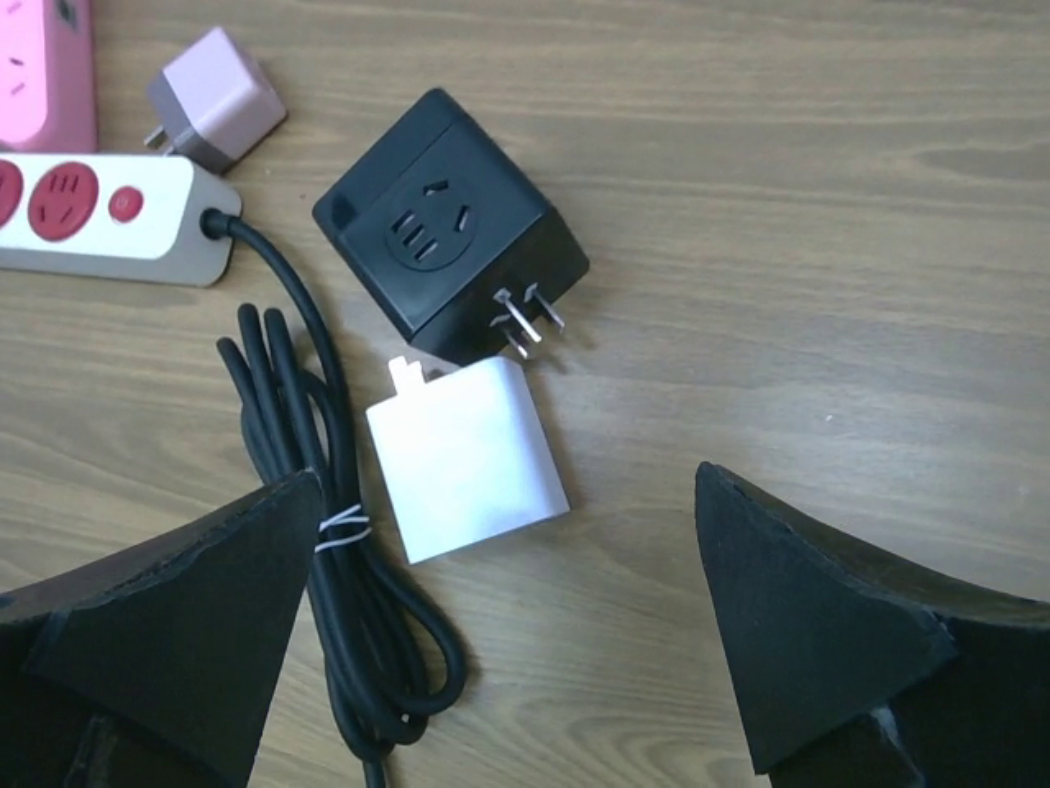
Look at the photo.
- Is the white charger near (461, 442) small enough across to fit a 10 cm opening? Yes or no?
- yes
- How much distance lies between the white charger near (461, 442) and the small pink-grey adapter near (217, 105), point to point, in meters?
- about 0.18 m
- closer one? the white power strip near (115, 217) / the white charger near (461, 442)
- the white charger
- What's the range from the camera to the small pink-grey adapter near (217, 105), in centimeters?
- about 26 cm
